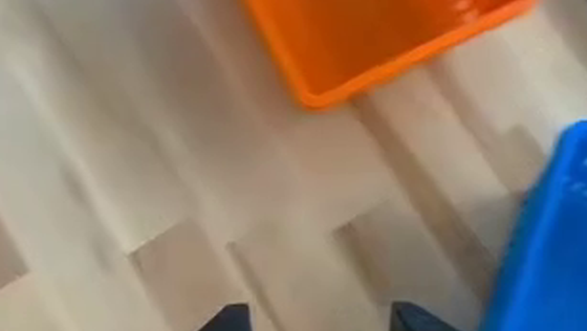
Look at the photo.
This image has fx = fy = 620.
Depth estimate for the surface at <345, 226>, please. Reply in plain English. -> The camera sees the surface at <345, 226> at a depth of 30.9 centimetres.
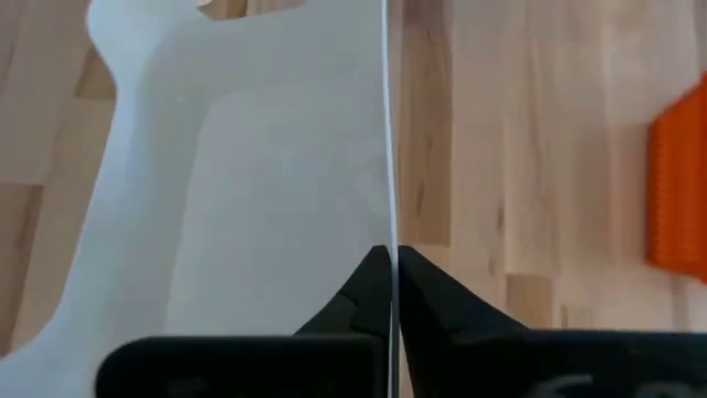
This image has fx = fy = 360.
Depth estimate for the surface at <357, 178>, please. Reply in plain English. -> The camera sees the surface at <357, 178> at a depth of 25.5 centimetres.
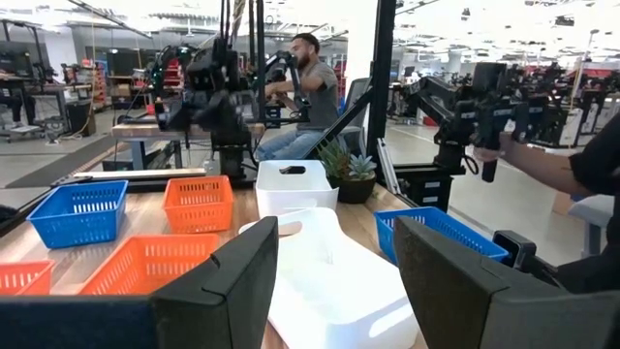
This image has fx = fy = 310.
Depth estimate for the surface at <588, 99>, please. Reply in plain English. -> The camera sees the surface at <588, 99> at a depth of 355.9 centimetres.
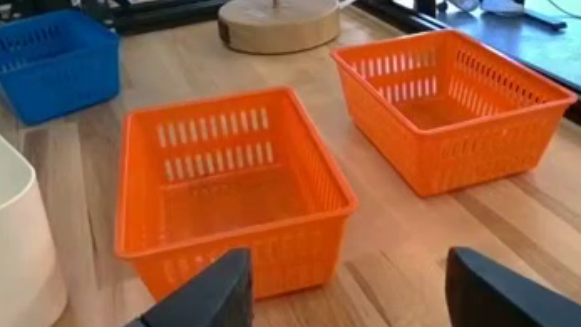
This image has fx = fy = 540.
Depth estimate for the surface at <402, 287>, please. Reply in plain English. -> The camera sees the surface at <402, 287> at a depth of 28.6 centimetres.
